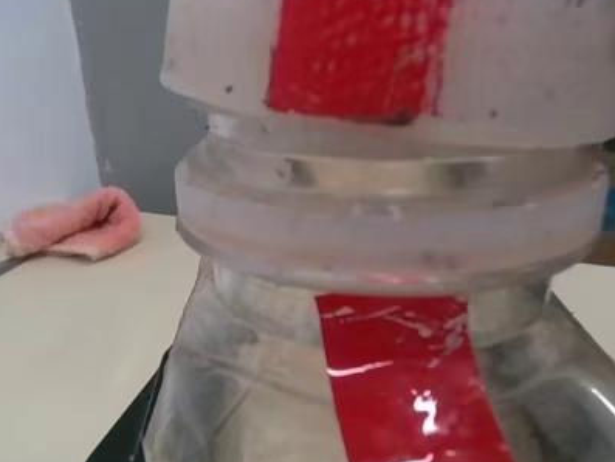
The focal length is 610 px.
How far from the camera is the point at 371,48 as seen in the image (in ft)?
0.190

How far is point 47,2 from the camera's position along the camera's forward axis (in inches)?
28.51

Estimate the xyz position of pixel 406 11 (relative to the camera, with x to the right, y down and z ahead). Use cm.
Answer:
(0.9, -2.0, 5.7)

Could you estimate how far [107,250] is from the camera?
1.957 ft

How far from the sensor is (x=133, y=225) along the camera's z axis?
24.77 inches

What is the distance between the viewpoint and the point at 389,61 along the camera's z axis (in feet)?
0.191

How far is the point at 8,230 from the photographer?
588 millimetres

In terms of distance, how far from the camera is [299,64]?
0.196ft

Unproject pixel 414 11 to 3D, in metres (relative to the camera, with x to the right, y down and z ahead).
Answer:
(0.010, -0.020, 0.057)

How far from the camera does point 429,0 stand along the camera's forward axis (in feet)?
0.188

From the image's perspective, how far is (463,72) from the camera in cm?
5.9

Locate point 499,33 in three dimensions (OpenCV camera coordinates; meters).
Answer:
(0.018, -0.018, 0.059)
